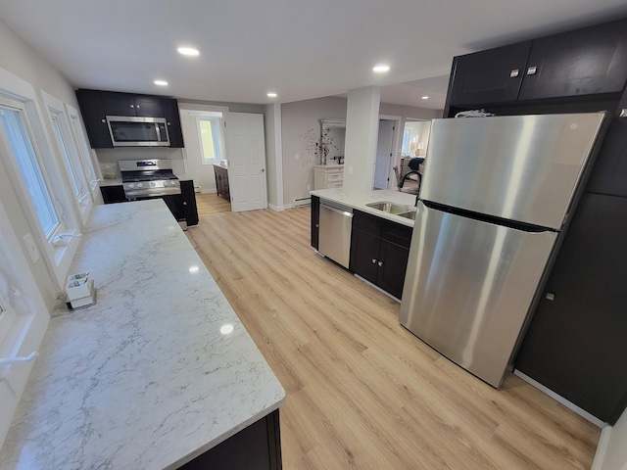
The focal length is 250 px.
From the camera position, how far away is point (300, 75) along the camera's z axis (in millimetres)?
2775

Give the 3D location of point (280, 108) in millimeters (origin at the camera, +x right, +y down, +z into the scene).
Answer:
(-646, -2499, 5020)

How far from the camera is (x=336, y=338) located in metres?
2.13

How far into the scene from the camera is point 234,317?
3.51 ft

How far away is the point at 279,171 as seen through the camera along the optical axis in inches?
213

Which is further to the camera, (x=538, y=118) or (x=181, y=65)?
(x=181, y=65)

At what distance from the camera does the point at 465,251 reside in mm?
1666

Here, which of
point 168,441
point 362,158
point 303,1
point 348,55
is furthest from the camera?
point 362,158

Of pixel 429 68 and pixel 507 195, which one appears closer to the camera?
pixel 507 195

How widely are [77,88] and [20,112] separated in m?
2.82

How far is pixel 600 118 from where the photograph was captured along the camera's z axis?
1.14 m

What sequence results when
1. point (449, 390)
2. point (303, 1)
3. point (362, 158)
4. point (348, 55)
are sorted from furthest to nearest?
point (362, 158) > point (348, 55) > point (449, 390) > point (303, 1)

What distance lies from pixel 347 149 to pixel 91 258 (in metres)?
3.29

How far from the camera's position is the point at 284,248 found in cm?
384

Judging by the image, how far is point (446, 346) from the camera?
1907 mm

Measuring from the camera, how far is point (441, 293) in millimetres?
1862

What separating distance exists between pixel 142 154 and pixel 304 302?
397 cm

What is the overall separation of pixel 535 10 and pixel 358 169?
99.4 inches

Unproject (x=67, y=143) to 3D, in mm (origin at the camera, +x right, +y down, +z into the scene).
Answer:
(-2466, -917, 2551)

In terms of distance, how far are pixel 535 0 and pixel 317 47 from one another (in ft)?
4.16

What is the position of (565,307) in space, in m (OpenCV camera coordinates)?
(1.50, 0.43, 1.51)

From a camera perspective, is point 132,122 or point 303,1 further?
point 132,122

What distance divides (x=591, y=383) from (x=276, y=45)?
296 cm
